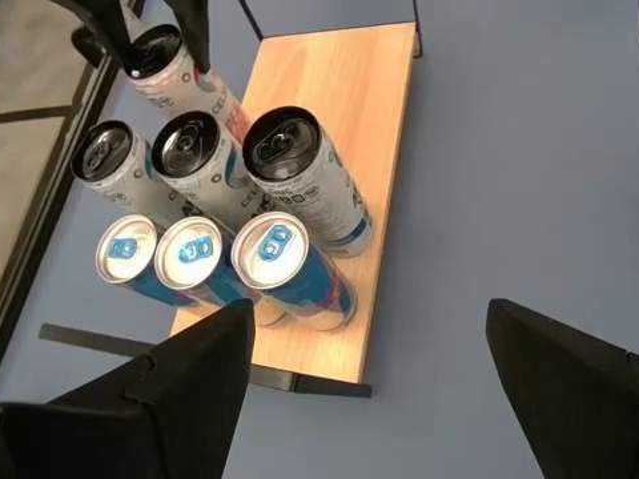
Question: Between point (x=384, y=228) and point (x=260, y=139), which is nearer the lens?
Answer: Point (x=260, y=139) is closest.

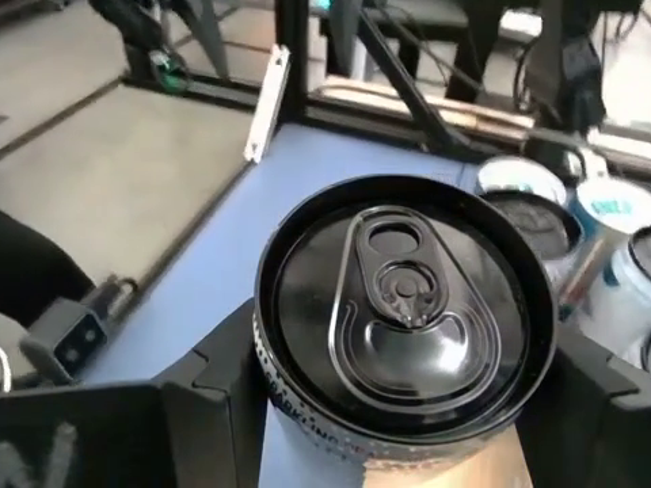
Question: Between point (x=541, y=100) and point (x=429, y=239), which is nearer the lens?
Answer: Point (x=429, y=239) is closest.

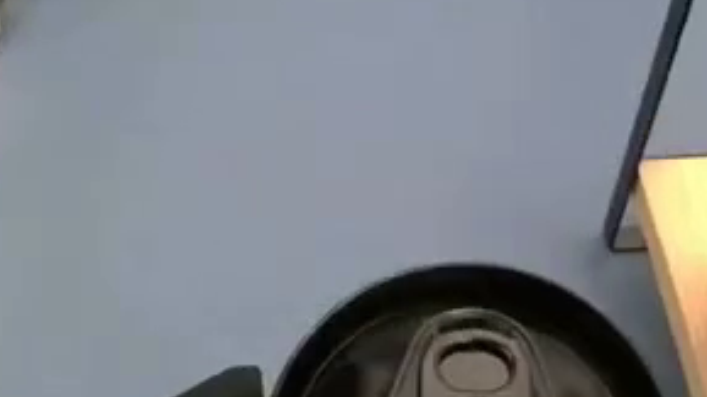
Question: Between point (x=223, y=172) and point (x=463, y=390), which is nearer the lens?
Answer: Point (x=463, y=390) is closest.

